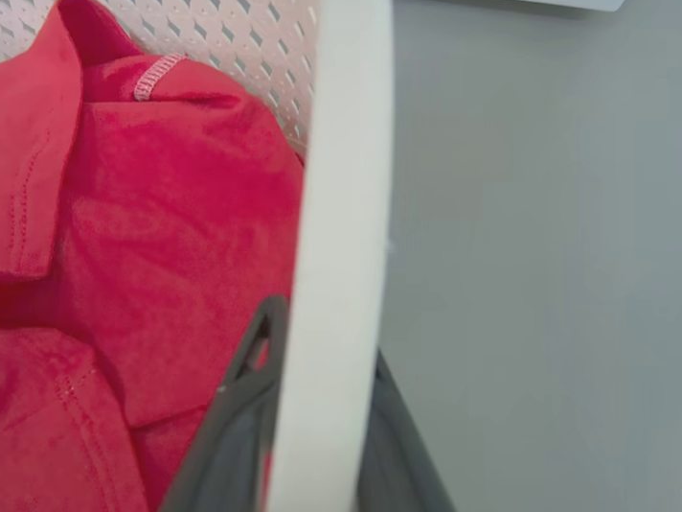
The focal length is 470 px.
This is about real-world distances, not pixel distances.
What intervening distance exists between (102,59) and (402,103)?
0.473 ft

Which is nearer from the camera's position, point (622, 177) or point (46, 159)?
point (46, 159)

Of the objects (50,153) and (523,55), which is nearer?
(50,153)

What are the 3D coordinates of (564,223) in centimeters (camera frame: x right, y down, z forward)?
(10.5, -1.5, 23.2)

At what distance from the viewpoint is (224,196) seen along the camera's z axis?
6.86 inches

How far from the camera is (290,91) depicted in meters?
0.176

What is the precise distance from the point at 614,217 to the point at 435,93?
103mm

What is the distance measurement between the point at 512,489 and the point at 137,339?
173 mm

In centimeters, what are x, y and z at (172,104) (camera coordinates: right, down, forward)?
(-6.4, -5.8, 17.0)

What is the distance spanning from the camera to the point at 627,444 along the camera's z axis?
0.715ft

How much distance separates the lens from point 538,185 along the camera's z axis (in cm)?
23.5

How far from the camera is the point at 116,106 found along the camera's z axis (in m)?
0.168

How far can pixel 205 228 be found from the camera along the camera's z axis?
0.571ft

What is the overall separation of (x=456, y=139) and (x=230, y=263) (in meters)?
0.133

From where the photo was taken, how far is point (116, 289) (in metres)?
0.167

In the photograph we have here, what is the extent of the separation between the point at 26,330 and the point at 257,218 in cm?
9.1

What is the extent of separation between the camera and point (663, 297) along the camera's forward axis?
22.4 centimetres

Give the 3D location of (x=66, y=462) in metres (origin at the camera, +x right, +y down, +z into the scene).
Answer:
(-0.095, 0.072, 0.157)

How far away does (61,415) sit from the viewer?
15.9cm

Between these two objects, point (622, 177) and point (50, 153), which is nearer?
point (50, 153)

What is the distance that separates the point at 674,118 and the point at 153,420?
267 millimetres
